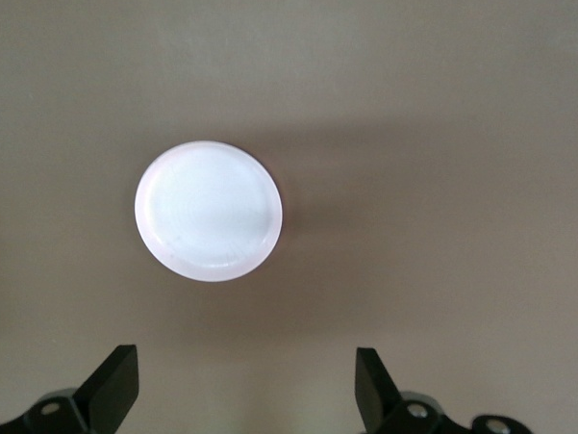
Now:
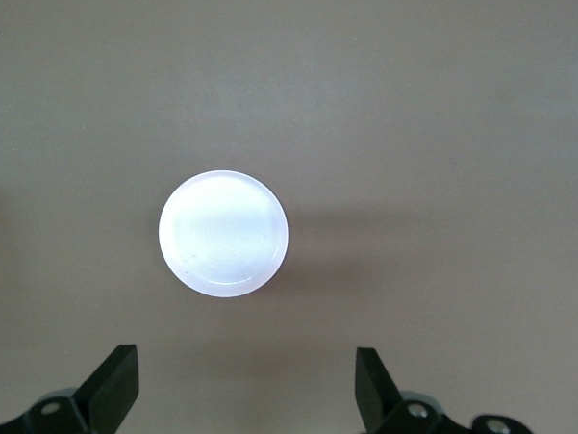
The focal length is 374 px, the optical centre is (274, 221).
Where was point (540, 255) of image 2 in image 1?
[566, 216]
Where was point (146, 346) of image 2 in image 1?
[138, 333]
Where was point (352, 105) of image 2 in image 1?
[352, 51]
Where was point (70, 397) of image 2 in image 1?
on the gripper
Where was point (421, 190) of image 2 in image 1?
[434, 150]
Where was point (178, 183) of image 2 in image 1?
[151, 158]
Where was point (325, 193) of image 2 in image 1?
[322, 160]
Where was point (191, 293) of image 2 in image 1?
[180, 279]
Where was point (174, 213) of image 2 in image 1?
[151, 192]
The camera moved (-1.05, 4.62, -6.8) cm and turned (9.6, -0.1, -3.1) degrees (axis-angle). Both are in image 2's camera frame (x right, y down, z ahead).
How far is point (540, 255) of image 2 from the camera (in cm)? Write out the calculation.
Match in image 1: (566, 216)
Lens distortion: small
Without the rotation = (566, 216) rotated by (-9.6, 0.1, 3.1) degrees = (570, 295)
Shift in y = 295 − 255 = 40 px
Pixels from centre = 295 − 221 = 74 px
Depth = (focal length × move down − pixels from centre × move ahead) / shift = (374 × 4.62 − 74 × (-6.8)) / 40 = (1727.88 − (-503.2)) / 40 = 2231.08 / 40 = 55.8 cm
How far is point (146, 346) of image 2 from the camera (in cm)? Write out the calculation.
Match in image 1: (138, 333)
Lens distortion: small
Without the rotation = (138, 333) rotated by (-9.6, 0.1, 3.1) degrees = (122, 397)
Shift in y = 397 − 346 = 51 px
Pixels from centre = 397 − 221 = 176 px
Depth = (focal length × move down − pixels from centre × move ahead) / shift = (374 × 4.62 − 176 × (-6.8)) / 51 = (1727.88 − (-1196.8)) / 51 = 2924.68 / 51 = 57.3 cm
